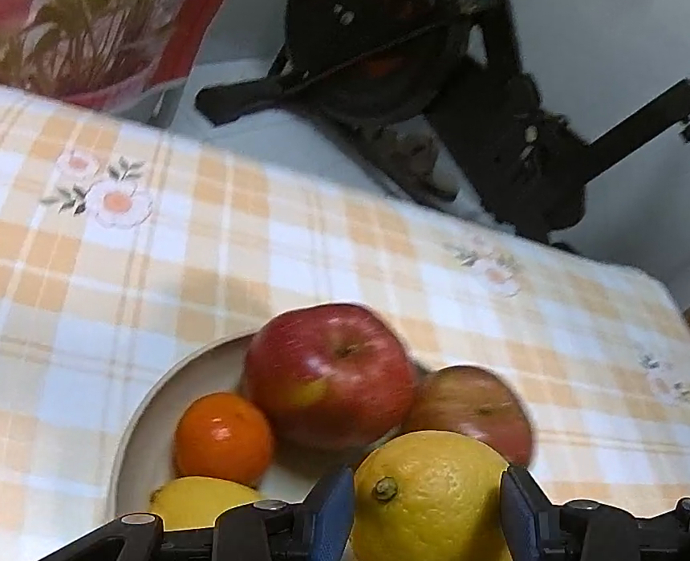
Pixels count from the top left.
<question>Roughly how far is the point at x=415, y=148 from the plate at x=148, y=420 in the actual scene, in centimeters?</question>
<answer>131.3</answer>
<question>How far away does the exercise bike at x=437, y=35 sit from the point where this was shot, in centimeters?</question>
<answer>116.0</answer>
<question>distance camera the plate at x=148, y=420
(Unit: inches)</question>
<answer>8.4</answer>
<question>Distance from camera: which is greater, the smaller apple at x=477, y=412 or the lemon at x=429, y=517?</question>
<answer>smaller apple</answer>
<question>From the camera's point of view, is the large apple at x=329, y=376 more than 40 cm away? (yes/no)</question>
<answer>no</answer>
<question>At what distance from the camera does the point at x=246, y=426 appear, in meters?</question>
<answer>0.216</answer>
